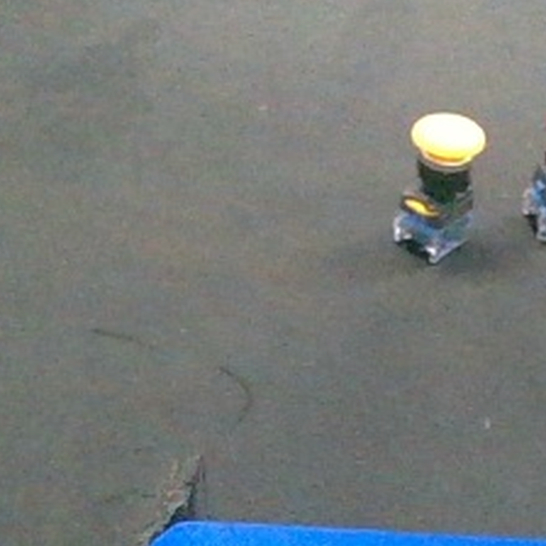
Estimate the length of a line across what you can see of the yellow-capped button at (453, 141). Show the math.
Real span ≈ 4.0 cm
Endpoints: (413, 141), (486, 141)
Apparent span = 486 - 413 = 73 px
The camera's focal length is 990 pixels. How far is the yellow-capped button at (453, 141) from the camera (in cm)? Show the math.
Distance = focal length * real span / apparent span = 990 * 4.0 / 73 = 54.2 cm
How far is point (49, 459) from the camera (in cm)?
44.0
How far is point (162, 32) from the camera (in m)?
0.781
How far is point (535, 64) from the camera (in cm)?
78.9
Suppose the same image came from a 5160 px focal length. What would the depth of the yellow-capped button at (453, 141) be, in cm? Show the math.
Distance = focal length * real span / apparent span = 5160 * 4.0 / 73 = 282.7 cm
